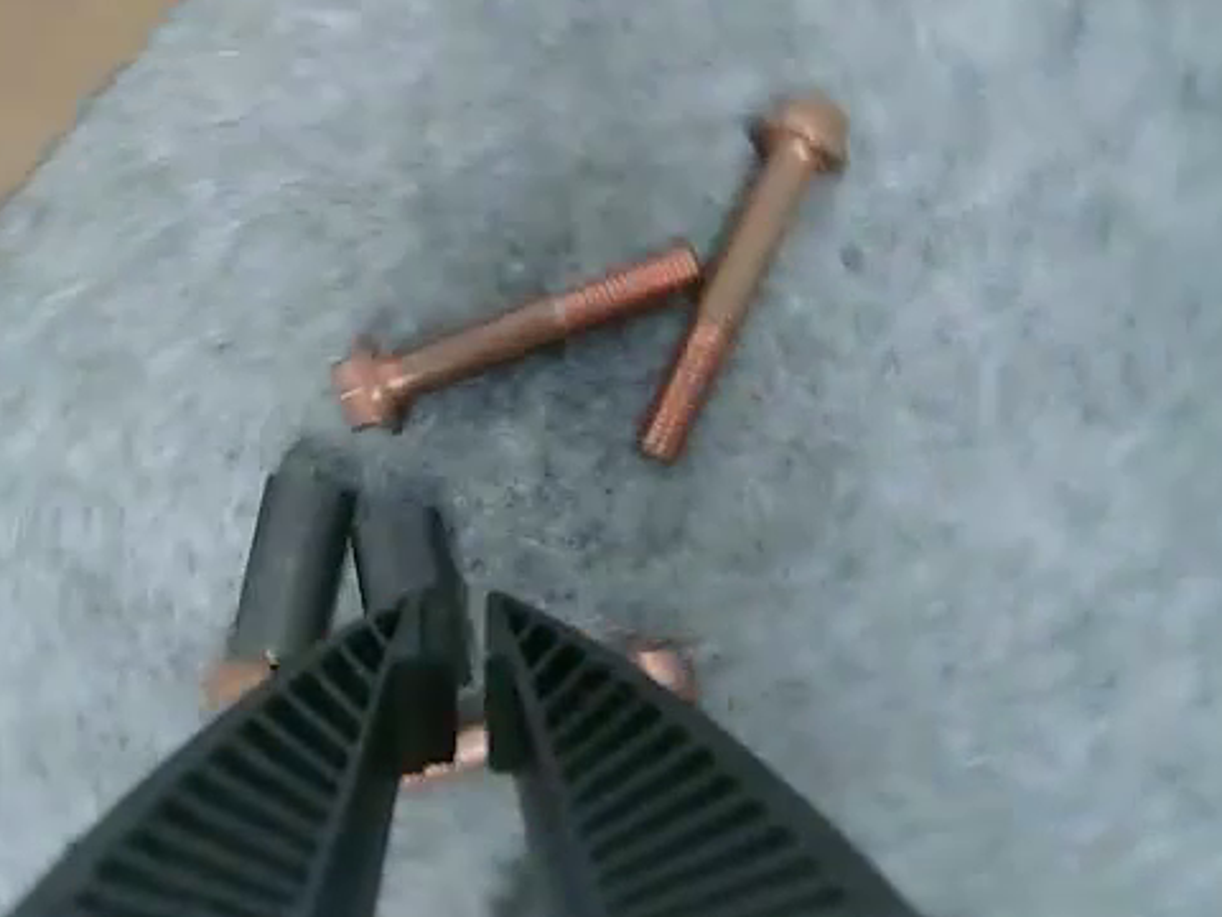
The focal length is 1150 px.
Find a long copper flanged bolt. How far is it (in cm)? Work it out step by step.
Pixel: (805, 131)
Endpoints: (696, 420), (820, 94)
Apparent size = √((820 − 696)² + (420 − 94)²) = 349 px
Physical size ≈ 6.8 cm
Distance = focal length × physical size / apparent size = 1150 × 6.8 / 349 = 22.4 cm
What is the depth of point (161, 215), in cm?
25.2
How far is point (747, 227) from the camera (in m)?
0.222
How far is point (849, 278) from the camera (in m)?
0.227
